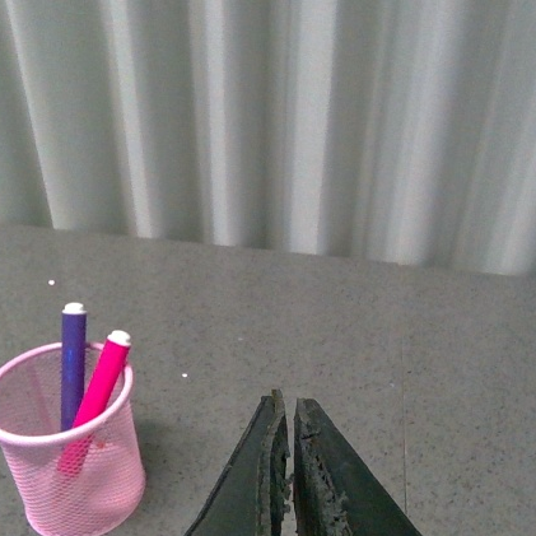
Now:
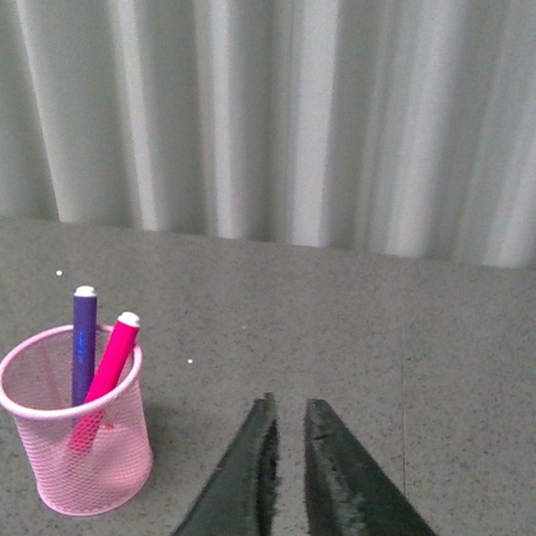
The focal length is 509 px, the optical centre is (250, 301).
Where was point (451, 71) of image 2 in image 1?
[451, 76]
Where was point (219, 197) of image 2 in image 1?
[215, 204]
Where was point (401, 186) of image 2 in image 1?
[400, 192]
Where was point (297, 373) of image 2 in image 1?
[294, 388]
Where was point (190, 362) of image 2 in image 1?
[184, 376]
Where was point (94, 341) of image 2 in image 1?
[84, 360]
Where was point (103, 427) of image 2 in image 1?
[95, 447]
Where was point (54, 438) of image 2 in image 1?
[41, 464]
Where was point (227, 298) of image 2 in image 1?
[223, 308]
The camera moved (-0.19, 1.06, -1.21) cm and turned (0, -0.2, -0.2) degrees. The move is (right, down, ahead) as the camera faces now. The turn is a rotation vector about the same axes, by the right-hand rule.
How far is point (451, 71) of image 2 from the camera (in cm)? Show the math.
Match in image 1: (451, 76)
Lens distortion: small
Without the rotation = (451, 76) rotated by (0, 0.2, 0.2) degrees = (454, 76)
Shift in y = 76 - 71 = 5 px, too small to triangulate
Depth ≈ 55.1 cm
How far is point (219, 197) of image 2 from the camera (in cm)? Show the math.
Match in image 1: (215, 204)
Lens distortion: small
Without the rotation = (215, 204) rotated by (0, 0.2, 0.2) degrees = (217, 204)
Shift in y = 204 - 197 = 7 px, too small to triangulate
Depth ≈ 68.9 cm
